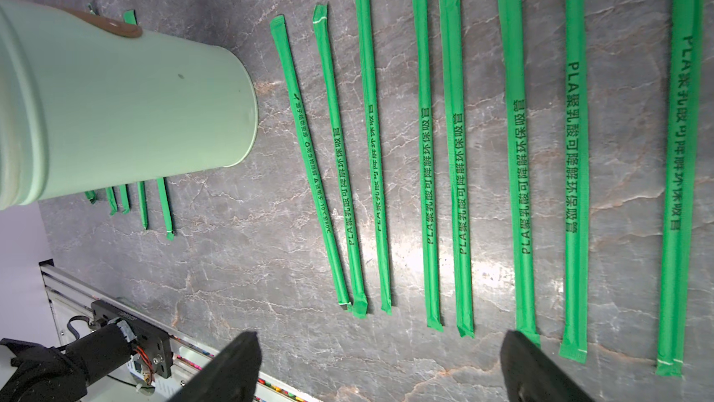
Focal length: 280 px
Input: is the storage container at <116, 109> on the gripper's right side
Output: Nope.
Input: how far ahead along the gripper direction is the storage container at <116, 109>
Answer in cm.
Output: Approx. 10 cm.
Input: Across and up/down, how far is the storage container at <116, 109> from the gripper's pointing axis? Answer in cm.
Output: 15 cm left, 5 cm up.
